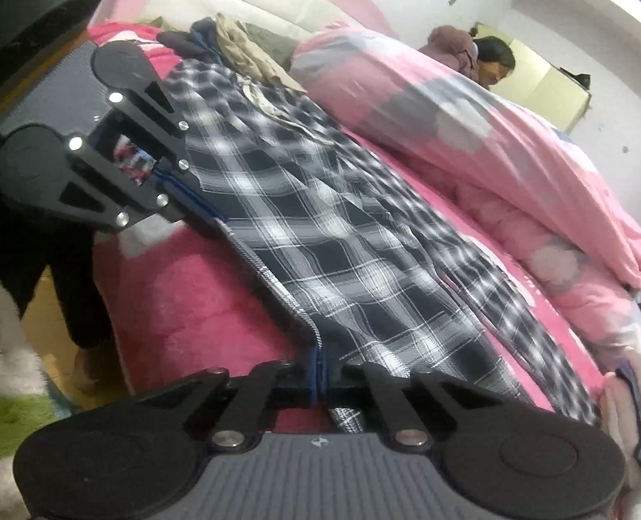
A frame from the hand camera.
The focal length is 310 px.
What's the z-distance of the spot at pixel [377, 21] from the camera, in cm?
about 131.7 centimeters

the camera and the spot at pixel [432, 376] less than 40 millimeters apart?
no

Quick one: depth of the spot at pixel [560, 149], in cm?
about 50.7 centimeters

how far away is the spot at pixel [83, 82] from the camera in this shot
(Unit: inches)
about 4.7 inches

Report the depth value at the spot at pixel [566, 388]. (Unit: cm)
about 33.4 centimeters

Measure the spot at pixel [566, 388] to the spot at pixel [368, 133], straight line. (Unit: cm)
about 69.8 centimeters

